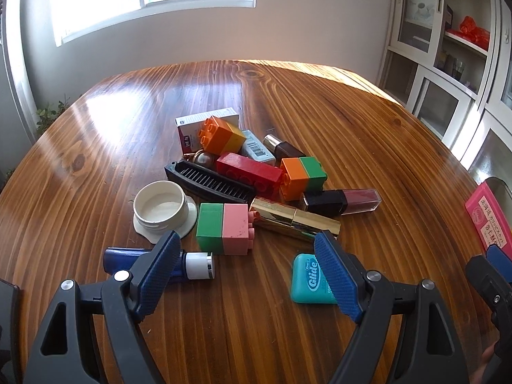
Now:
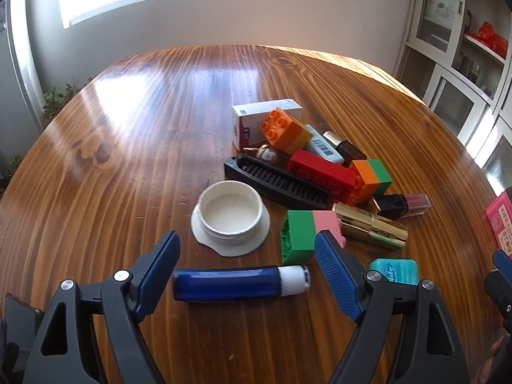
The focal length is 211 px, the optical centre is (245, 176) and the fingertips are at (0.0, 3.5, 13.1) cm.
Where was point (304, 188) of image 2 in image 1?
[230, 187]
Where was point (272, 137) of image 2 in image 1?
[204, 142]
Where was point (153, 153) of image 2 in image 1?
[115, 162]
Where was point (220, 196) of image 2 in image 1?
[157, 194]
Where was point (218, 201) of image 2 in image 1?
[155, 199]
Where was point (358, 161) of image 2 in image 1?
[288, 159]
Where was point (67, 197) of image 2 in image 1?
[47, 199]
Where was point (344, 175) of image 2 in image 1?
[268, 173]
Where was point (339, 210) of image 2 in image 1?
[257, 205]
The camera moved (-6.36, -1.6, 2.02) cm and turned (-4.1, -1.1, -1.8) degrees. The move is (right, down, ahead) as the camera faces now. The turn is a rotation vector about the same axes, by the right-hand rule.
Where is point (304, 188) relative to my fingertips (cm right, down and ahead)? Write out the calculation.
Same point in image 1: (230, 187)
Lens distortion: small
With the camera's turn undone = (230, 187) rotated by (4.1, 1.1, 1.8) degrees = (234, 171)
Shift in x = 234 - 304 = -70 px
Pixels from centre = 234 - 245 = -11 px
Depth = (focal length * move right - pixels from centre * move ahead) / shift = (211 * (-6.36) - (-11) * 2.02) / (-70) = (-1341.96 - (-22.22)) / (-70) = -1319.74 / (-70) = 18.9 cm
Right of the camera = (x - centre x) * depth / focal length = (304 - 245) * 18.9 / 211 = 5.3 cm
Down from the camera = (y - centre y) * depth / focal length = (188 - 176) * 18.9 / 211 = 1.1 cm
Offset = (right, down, depth) - fingertips = (5.3, 1.1, 18.9) - (0.0, 3.5, 13.1) = (5.3, -2.4, 5.8) cm
Between the fingers? no
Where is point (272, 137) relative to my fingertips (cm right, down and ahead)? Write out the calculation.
Same point in image 1: (204, 142)
Lens distortion: small
With the camera's turn undone = (204, 142) rotated by (4.1, 1.1, 1.8) degrees = (209, 125)
Shift in x = 209 - 272 = -63 px
Pixels from centre = 209 - 245 = -36 px
Depth = (focal length * move right - pixels from centre * move ahead) / shift = (211 * (-6.36) - (-36) * 2.02) / (-63) = (-1341.96 - (-72.72)) / (-63) = -1269.24 / (-63) = 20.1 cm
Right of the camera ≈ 2.7 cm
Down from the camera ≈ -3.9 cm
Offset = (right, down, depth) - fingertips = (2.7, -3.9, 20.1) - (0.0, 3.5, 13.1) = (2.7, -7.4, 7.0) cm
Between the fingers? no
